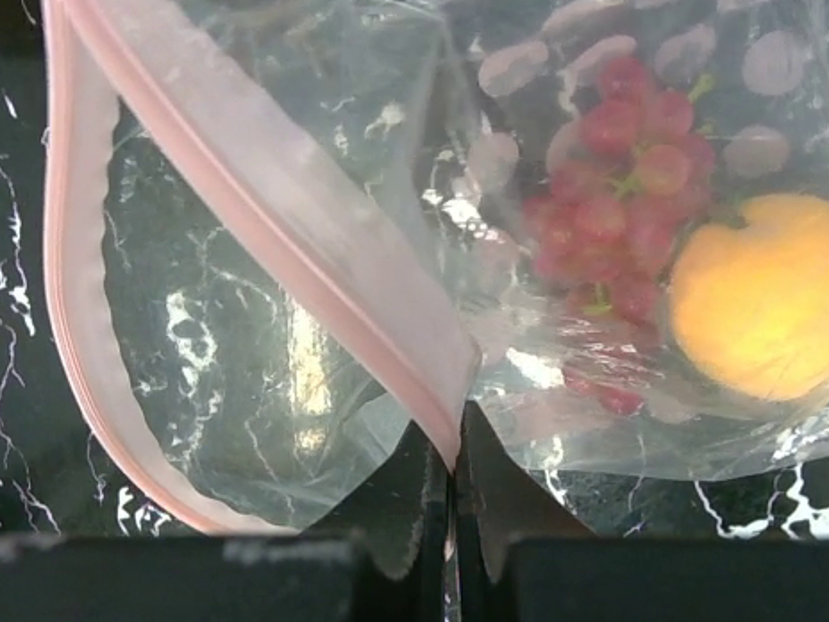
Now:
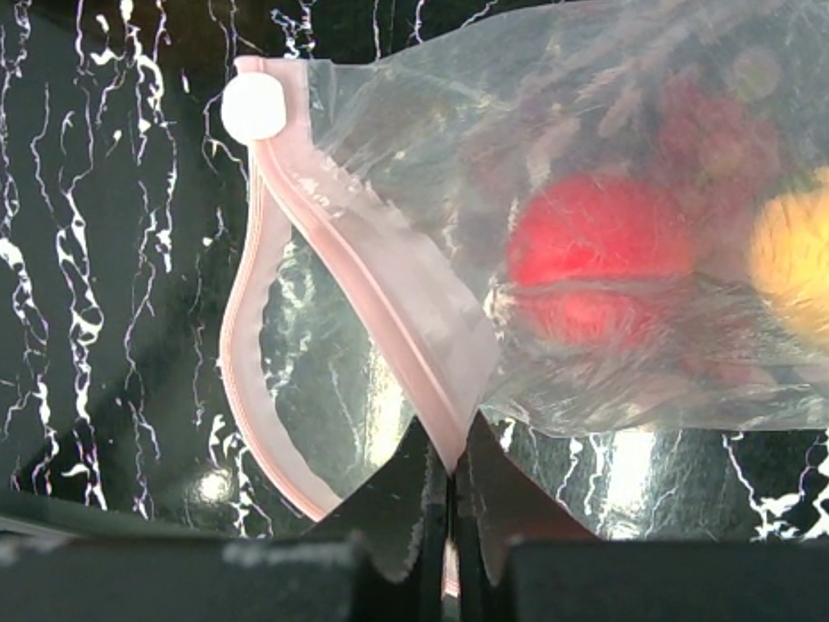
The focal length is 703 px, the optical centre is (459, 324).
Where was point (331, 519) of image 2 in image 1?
on the gripper
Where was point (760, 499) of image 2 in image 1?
[728, 527]
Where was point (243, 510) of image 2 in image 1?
hidden
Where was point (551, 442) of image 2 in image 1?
hidden
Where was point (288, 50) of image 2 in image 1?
hidden
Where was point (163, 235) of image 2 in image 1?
[17, 292]
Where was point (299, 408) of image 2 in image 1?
[216, 474]
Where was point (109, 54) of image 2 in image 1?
out of view
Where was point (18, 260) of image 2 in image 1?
out of view
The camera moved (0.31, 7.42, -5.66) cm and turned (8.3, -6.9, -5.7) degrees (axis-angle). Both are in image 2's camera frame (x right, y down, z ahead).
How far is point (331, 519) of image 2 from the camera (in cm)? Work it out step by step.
Match in image 1: it moves with the camera, so can't triangulate
Estimated depth ≈ 8.4 cm
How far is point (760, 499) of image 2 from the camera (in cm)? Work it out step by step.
Match in image 1: (728, 527)
Lens distortion: small
Without the rotation = (728, 527) rotated by (-8.3, 6.9, 5.7) degrees = (820, 692)
Disparity in y = 692 − 499 = 193 px
Pixels from centre = 692 − 324 = 368 px
Depth = (focal length × move down − pixels from centre × move ahead) / disparity = (703 × 7.42 − 368 × (-5.66)) / 193 = (5216.26 − (-2082.88)) / 193 = 7299.14 / 193 = 37.8 cm
